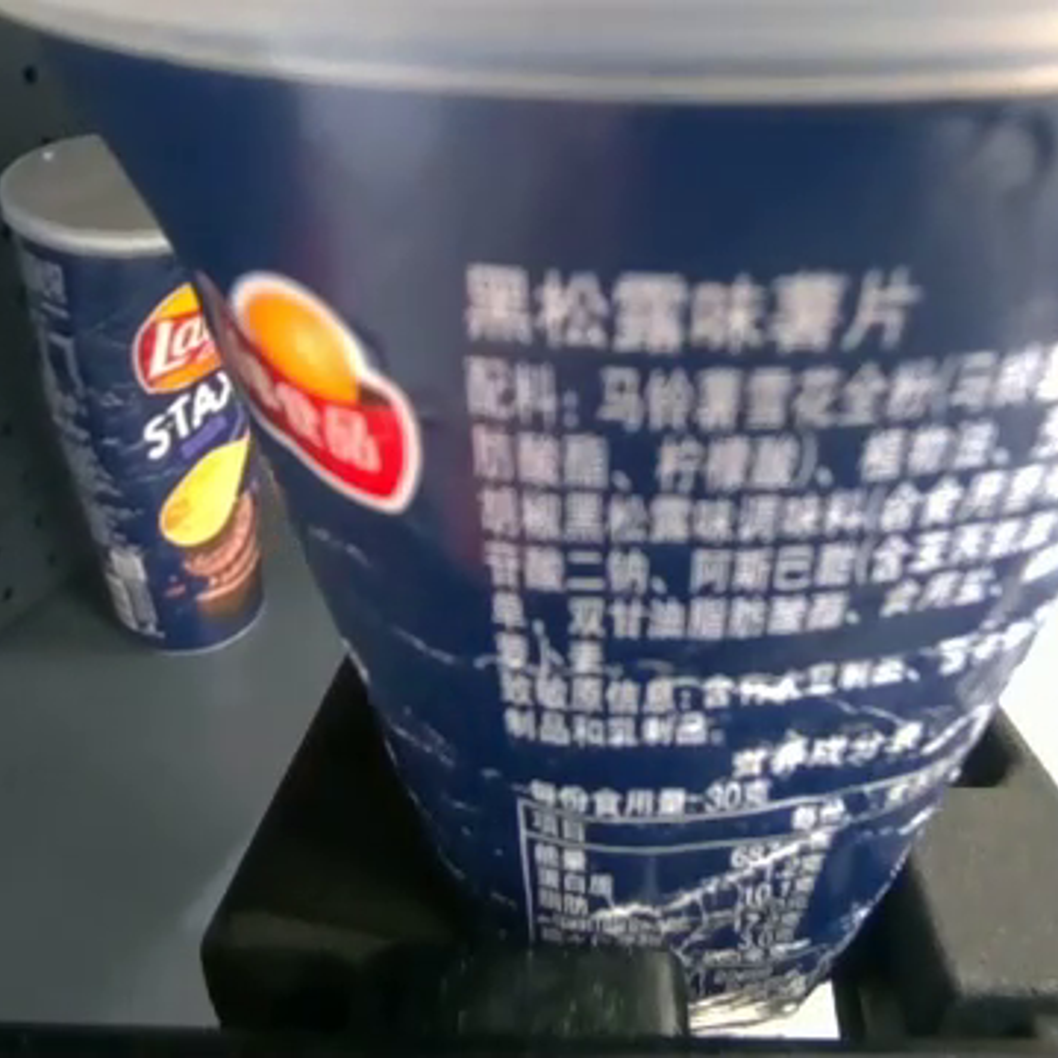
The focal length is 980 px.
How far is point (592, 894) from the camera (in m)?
0.065
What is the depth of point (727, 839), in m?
0.061
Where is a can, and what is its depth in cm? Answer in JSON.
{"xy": [148, 409], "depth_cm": 33.8}
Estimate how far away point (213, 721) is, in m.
0.413
